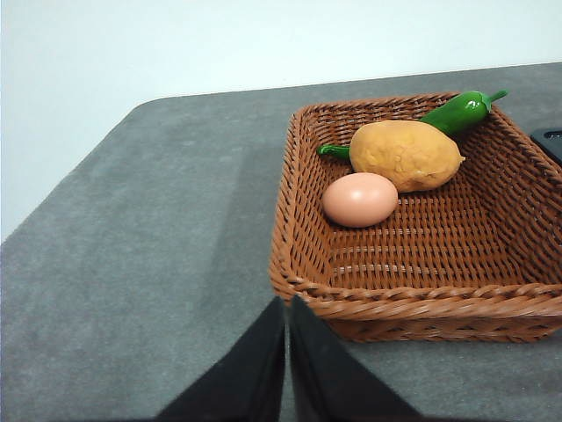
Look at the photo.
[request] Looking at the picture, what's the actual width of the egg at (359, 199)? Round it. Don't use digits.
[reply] Six centimetres
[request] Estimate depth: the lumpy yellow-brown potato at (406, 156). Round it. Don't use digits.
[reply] Thirty-three centimetres
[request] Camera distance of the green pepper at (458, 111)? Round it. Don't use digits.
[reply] Thirty-seven centimetres
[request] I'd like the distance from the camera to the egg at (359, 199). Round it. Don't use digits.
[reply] Thirty centimetres
